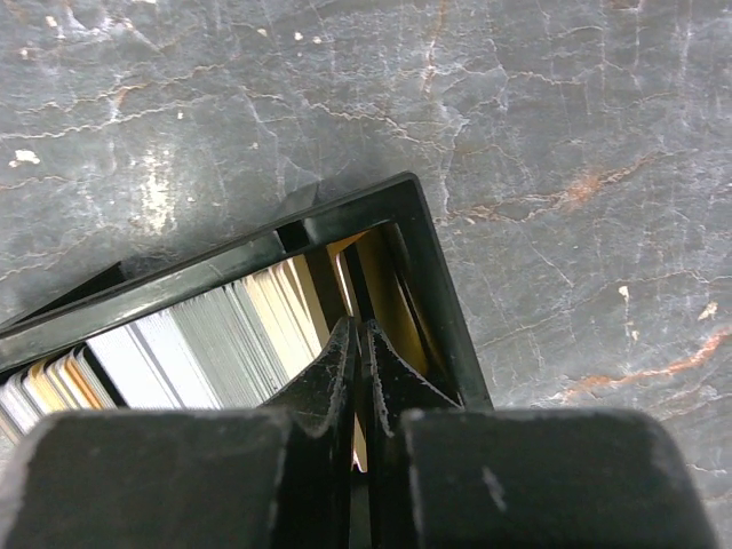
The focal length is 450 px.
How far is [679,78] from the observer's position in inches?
7.34

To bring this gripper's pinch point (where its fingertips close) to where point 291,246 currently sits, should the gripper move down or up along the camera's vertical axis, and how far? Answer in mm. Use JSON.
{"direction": "up", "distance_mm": 26}

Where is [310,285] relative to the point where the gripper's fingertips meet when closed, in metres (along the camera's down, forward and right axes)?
(-0.014, 0.002, -0.016)

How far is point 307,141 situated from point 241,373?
0.095 metres

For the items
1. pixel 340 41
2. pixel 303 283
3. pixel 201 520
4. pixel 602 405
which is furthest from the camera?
pixel 602 405

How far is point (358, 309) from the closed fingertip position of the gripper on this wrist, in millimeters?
9

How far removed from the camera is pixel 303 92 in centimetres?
17.7

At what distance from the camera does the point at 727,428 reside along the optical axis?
9.57 inches

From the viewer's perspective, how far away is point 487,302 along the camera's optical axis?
210 millimetres

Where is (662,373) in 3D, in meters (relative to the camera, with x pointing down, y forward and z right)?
(0.050, 0.229, 0.155)

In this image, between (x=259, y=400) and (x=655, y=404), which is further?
(x=655, y=404)

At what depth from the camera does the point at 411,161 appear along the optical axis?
0.188 meters

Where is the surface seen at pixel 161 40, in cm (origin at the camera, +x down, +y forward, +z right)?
(-8.9, 16.8, -7.7)

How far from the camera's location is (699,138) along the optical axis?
0.195m

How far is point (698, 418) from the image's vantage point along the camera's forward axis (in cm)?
24.0

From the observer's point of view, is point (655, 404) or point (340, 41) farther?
point (655, 404)

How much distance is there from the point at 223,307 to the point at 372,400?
84 mm

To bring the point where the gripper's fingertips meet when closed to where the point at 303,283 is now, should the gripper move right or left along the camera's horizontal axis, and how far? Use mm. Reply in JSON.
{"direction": "left", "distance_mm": 18}

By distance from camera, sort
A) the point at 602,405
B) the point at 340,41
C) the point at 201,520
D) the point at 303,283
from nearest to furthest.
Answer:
the point at 201,520, the point at 303,283, the point at 340,41, the point at 602,405

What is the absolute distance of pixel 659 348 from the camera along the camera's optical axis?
0.225 metres

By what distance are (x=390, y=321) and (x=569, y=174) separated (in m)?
0.107

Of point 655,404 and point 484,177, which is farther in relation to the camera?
point 655,404

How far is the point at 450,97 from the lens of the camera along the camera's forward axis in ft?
0.597

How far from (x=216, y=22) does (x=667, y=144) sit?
19.4 centimetres

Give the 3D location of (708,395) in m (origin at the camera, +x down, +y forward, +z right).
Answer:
(0.063, 0.236, 0.183)

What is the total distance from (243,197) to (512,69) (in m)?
0.122

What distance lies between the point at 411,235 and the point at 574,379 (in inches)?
6.14
